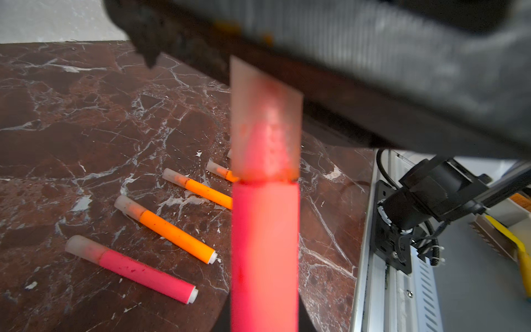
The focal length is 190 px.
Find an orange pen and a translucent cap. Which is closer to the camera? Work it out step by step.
Orange pen: at (181, 239), depth: about 21.8 cm
Translucent cap: at (82, 247), depth: about 18.2 cm
Depths: 18.2 < 21.8
Closer: translucent cap
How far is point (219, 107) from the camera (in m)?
0.44
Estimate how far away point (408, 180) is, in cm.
30.6
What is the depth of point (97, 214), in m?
0.22
